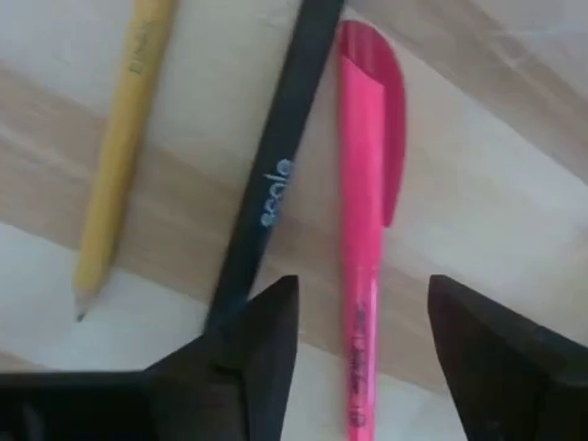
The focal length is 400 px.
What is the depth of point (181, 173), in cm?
10.4
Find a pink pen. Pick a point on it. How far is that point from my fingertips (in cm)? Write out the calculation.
Where the fingertips would meet: pixel (366, 292), depth ≈ 10.9 cm
Pink pen: pixel (365, 208), depth ≈ 10.8 cm
Forward = object depth − fingertip depth = 10.8 − 10.9 = -0.1 cm
Right of the fingertips ≈ 0.0 cm
Down from the fingertips ≈ -2.3 cm
Total distance = √(forward² + right² + down²) = √((-0.1)² + 0.0² + (-2.3)²) = 2.3 cm
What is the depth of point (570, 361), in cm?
6.2
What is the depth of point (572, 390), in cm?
5.4
